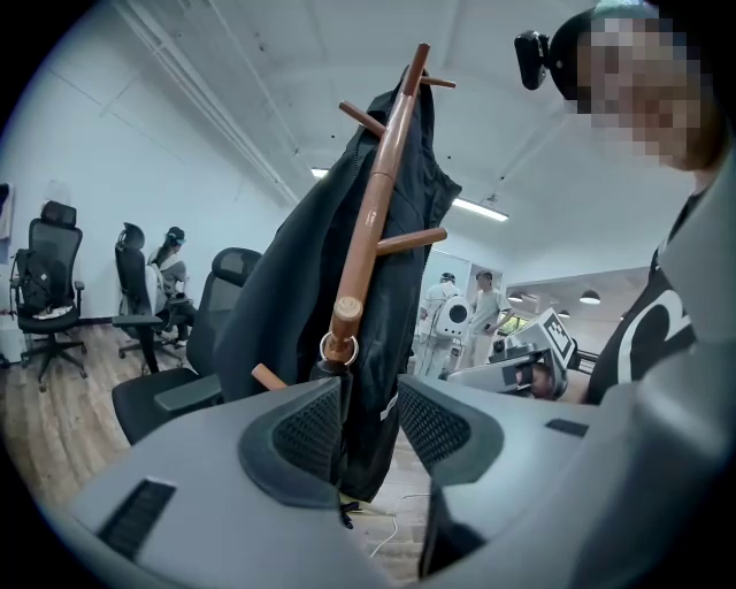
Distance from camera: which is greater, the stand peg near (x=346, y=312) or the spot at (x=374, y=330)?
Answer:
The spot at (x=374, y=330) is deeper.
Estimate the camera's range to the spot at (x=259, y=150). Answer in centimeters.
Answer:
That's 203 centimeters.
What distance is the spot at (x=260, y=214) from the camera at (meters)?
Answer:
3.02 meters or so.
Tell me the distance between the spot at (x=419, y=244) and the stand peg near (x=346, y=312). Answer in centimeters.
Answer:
Around 14 centimeters, point to point.
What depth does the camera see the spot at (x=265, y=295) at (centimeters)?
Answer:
Approximately 22 centimeters.
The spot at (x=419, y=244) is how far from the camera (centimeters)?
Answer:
Somewhere near 20 centimeters.
